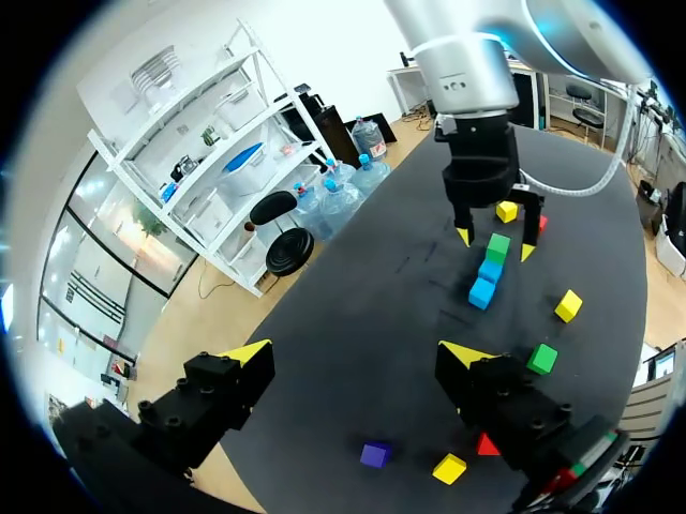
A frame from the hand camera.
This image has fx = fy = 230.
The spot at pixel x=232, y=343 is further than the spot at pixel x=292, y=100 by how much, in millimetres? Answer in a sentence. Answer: The spot at pixel x=232, y=343 is farther by 319 millimetres.
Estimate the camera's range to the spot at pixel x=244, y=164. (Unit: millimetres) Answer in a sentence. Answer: That's 1152 millimetres.
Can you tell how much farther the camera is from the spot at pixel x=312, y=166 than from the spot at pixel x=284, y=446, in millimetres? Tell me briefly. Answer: by 1349 millimetres
